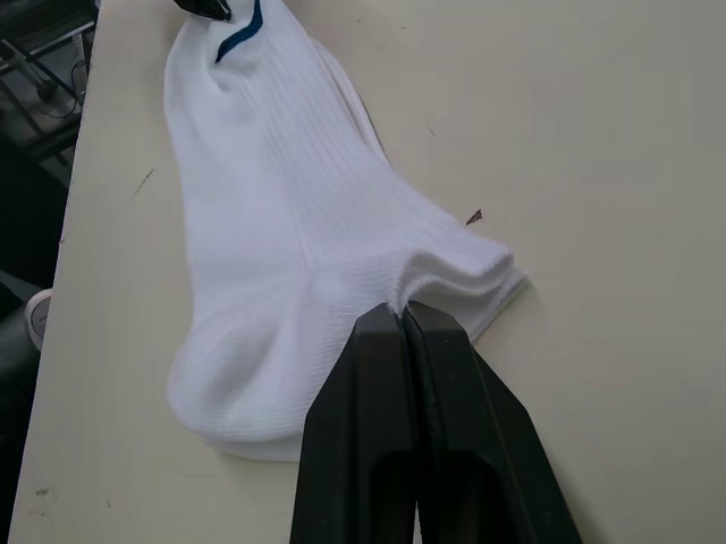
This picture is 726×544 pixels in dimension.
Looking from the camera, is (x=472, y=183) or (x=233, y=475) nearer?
(x=233, y=475)

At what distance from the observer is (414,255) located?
0.109m

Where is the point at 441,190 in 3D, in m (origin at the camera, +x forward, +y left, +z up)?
(0.147, -0.026, 0.027)

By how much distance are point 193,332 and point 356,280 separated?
5.6cm

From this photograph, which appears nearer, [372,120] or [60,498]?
[60,498]

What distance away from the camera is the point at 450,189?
5.77 inches

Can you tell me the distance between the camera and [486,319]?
11.3 centimetres

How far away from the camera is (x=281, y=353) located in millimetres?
112

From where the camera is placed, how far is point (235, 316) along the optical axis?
125 millimetres

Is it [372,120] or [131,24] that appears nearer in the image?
[372,120]

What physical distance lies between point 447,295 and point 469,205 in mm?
43

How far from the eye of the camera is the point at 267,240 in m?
0.146

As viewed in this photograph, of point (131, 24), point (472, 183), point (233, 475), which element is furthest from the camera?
point (131, 24)

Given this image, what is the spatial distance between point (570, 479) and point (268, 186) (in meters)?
0.129

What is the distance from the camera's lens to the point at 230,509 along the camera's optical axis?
0.368 feet

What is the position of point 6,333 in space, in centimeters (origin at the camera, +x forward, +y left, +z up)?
(30.0, 24.6, -4.3)

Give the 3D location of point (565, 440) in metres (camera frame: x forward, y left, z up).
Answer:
(0.100, -0.046, -0.039)

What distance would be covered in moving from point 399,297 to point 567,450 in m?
0.051

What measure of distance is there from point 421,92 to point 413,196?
0.205ft

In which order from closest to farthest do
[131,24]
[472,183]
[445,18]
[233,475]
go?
[233,475] → [472,183] → [445,18] → [131,24]

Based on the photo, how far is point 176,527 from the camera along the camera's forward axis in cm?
11.4

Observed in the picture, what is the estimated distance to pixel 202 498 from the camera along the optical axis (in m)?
0.116

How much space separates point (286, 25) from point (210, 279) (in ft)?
0.435
